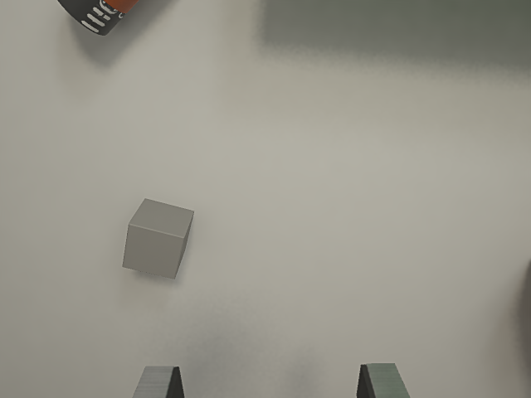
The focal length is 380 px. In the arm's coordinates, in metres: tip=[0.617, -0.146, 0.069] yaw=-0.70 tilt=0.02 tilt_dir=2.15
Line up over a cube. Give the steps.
Cube: at (157, 238)
Where the gripper would land: (271, 225)
Error right in the picture ~ -0.058 m
Error up in the picture ~ 0.010 m (measured parallel to the ground, though from here the point appears below the landing spot)
Picture right, in the arm's axes = (cos(yaw), sin(yaw)) = (cos(-0.70), sin(-0.70)) = (0.765, -0.644)
Picture up, in the arm's axes = (-sin(yaw), cos(yaw)) = (0.644, 0.765)
Move = error right * picture right + error up * picture up = -0.058 * (0.765, -0.644) + 0.010 * (0.644, 0.765) = (-0.038, 0.045) m
Goal = tip + move = (0.617, -0.146) + (-0.038, 0.045) = (0.579, -0.101) m
Distance to move = sqrt((-0.038)**2 + 0.045**2) = 0.059 m
Lined up before moving (within 0.02 m)? 0.059 >= 0.02, so no
